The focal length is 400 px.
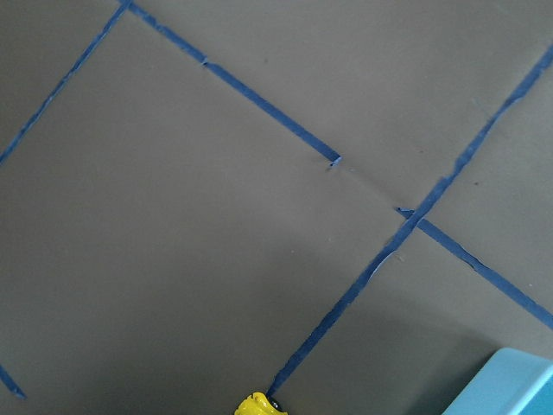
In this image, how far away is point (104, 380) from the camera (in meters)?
0.40

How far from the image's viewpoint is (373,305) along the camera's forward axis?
1.179 feet

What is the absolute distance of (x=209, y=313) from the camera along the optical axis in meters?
0.39

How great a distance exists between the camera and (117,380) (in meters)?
0.40

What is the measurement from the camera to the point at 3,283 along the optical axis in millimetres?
438

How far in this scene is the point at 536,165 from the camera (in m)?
0.35

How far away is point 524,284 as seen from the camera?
1.108 feet

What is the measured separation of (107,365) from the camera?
0.40m

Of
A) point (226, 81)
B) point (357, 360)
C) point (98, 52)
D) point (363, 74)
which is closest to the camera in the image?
point (357, 360)

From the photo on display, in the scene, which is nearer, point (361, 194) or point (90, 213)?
point (361, 194)

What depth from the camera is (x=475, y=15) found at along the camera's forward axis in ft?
1.24

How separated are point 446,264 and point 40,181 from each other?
1.414ft

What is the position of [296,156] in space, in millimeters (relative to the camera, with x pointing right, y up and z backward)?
(19, 49, -392)

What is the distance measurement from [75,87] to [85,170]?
0.326 feet

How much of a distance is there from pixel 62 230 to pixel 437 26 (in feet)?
1.43

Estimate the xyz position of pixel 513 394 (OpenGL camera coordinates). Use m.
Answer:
(0.160, -0.128, -0.269)

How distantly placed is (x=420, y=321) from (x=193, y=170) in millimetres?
259

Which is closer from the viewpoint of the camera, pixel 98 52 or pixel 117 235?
pixel 117 235

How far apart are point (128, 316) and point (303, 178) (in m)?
0.23

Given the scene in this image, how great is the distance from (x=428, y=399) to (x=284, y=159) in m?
0.25

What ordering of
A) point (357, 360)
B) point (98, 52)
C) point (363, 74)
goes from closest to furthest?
point (357, 360), point (363, 74), point (98, 52)

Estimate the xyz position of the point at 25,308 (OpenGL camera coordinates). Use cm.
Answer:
(-27.1, -11.0, -42.9)
